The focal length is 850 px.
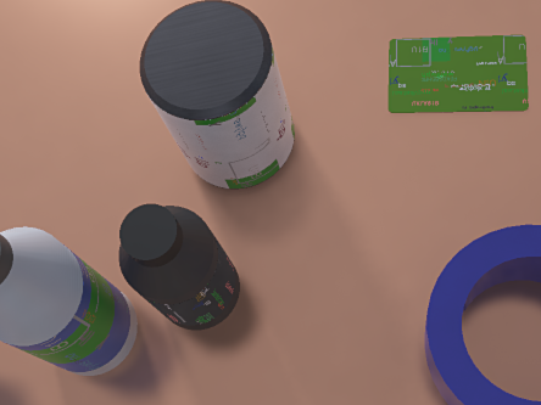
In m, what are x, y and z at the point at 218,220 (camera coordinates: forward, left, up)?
(0.542, 0.033, -0.012)

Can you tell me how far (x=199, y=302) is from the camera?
0.467 metres

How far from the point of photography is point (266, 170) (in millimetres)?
531

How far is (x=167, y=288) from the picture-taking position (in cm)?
44.1

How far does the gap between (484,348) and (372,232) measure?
0.094m

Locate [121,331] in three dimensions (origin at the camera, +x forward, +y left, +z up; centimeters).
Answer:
(49.6, 8.8, -7.6)

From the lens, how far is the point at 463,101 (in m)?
0.546

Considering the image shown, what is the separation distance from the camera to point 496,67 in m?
0.550

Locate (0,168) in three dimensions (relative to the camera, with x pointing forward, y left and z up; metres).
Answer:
(0.579, 0.187, 0.024)

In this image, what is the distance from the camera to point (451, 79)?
1.811 feet

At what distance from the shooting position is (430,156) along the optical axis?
537mm

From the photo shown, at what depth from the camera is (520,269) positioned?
480 millimetres

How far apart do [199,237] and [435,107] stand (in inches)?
7.54

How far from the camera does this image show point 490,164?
52.9 cm
